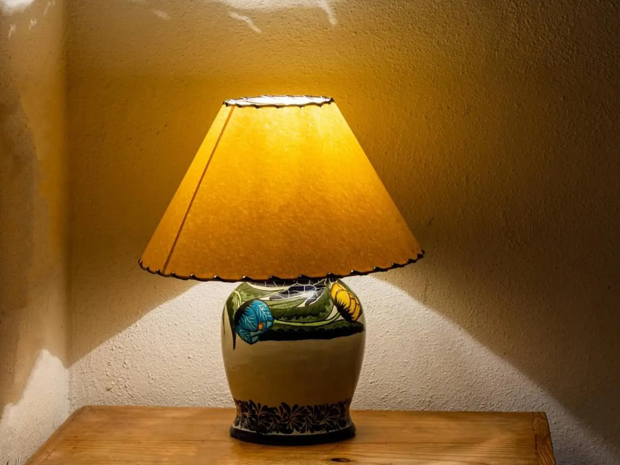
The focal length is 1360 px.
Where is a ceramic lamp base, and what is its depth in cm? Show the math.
Pixel: (292, 360)
Opposite edges: (290, 443), (296, 282)
Apparent span = sqrt((296 - 290)**2 + (443 - 282)**2) = 161 px
Real span ~ 21.1 cm
Distance = focal length * real span / apparent span = 1360 * 21.1 / 161 = 178.2 cm
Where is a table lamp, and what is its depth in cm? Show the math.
Pixel: (285, 257)
Opposite edges: (270, 96), (300, 442)
Apparent span = sqrt((300 - 270)**2 + (442 - 96)**2) = 347 px
Real span ~ 44.9 cm
Distance = focal length * real span / apparent span = 1360 * 44.9 / 347 = 176.0 cm
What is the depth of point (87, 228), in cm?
202.6
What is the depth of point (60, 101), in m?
1.996
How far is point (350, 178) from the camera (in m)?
1.777
